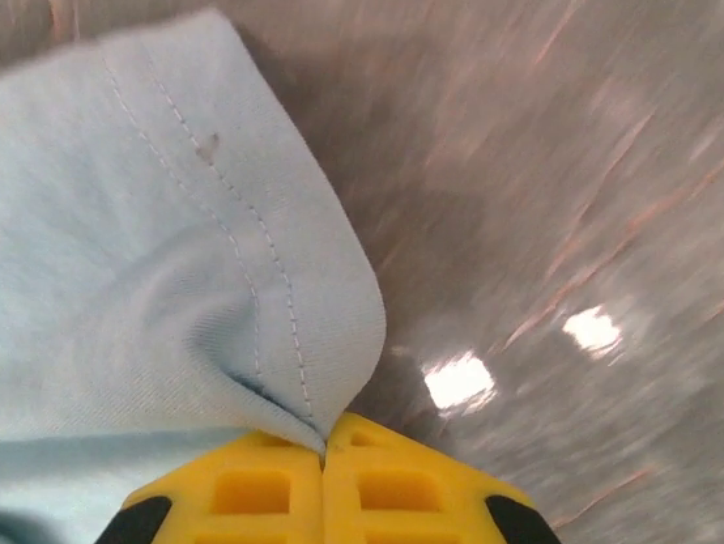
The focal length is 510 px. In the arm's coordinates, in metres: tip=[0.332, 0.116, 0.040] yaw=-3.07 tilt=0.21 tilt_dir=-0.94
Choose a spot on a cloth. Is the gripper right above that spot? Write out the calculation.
Cloth: pixel (139, 276)
Going straight down, the gripper lands at: (339, 370)
Error right in the picture ≈ -0.040 m
Error up in the picture ≈ 0.025 m
Picture right, in the arm's axes = (cos(yaw), sin(yaw)) = (cos(-3.07), sin(-3.07)) = (-0.997, -0.072)
Picture up, in the arm's axes = (-sin(yaw), cos(yaw)) = (0.072, -0.997)
Move = error right * picture right + error up * picture up = -0.040 * (-0.997, -0.072) + 0.025 * (0.072, -0.997) = (0.042, -0.022) m
New position = tip + move = (0.332, 0.116) + (0.042, -0.022) = (0.374, 0.094) m
Distance to move = sqrt(0.042^2 + (-0.022)^2) = 0.047 m
Lined up (within 0.02 m)? 0.047 >= 0.02, so no
